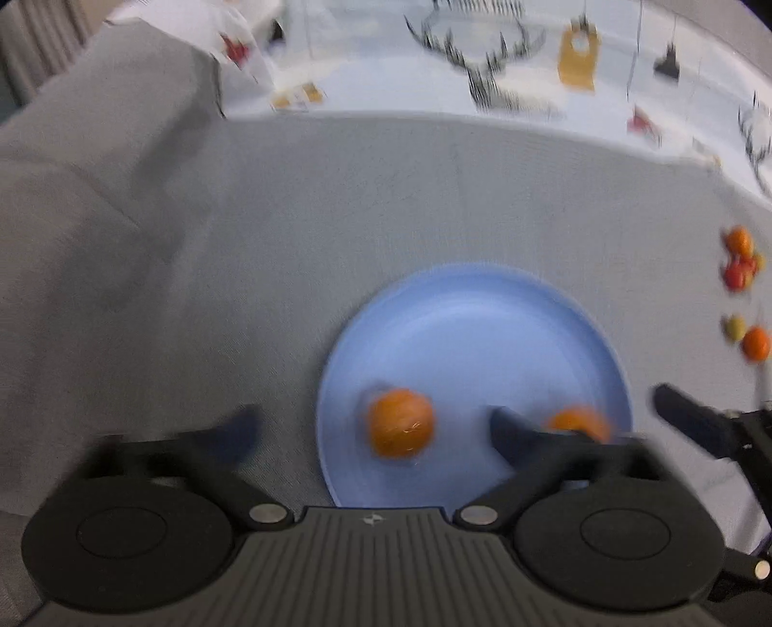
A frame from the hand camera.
Would the wrapped orange make it through a 3 in-wide passage? (yes/no)

Yes.

Estimate the distance between the camera and the wrapped orange. Roughly is fine.

~7 in.

Any idea how far the wrapped orange at x=401, y=423 is from the light blue plate at x=483, y=328? Roughly is fine.

~3 in.

